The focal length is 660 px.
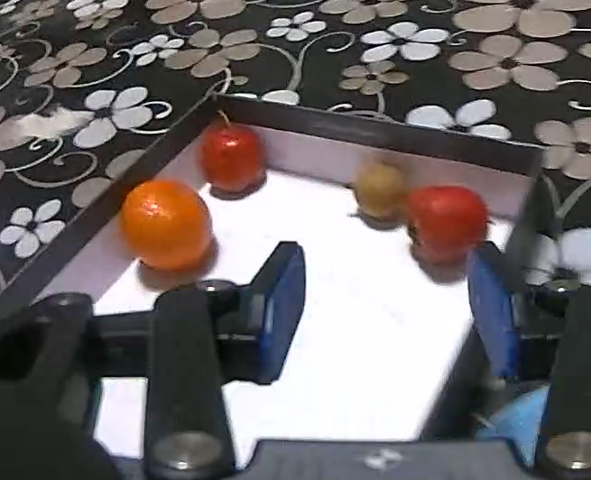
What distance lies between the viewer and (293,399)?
248 millimetres

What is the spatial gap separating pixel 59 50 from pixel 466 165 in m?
0.39

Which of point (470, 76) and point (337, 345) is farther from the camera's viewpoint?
point (470, 76)

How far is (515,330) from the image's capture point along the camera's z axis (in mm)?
95

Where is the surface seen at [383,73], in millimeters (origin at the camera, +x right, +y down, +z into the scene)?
(54, -103, 405)

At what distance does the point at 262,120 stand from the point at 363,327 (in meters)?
0.12

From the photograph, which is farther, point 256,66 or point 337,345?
point 256,66

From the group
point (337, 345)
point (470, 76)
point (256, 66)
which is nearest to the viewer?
point (337, 345)

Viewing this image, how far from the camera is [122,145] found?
1.320 ft

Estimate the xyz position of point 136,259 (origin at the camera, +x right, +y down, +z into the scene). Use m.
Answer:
(-0.077, 0.011, 0.320)

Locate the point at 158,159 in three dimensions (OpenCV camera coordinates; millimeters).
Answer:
(-67, -37, 321)

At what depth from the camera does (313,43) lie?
44.9 centimetres

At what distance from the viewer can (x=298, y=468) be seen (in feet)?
0.20

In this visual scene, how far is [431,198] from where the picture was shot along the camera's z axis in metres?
0.27

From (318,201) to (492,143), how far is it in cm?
9.3

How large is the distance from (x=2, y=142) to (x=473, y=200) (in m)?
0.33

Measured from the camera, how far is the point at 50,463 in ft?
0.19

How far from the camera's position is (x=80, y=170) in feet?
1.28

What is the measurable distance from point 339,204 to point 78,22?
36.9cm

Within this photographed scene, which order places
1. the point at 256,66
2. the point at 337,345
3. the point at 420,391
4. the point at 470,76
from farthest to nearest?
the point at 256,66, the point at 470,76, the point at 337,345, the point at 420,391

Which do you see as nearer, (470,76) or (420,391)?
(420,391)

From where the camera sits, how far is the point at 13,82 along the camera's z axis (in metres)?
0.50

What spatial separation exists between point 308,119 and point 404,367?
0.13 m
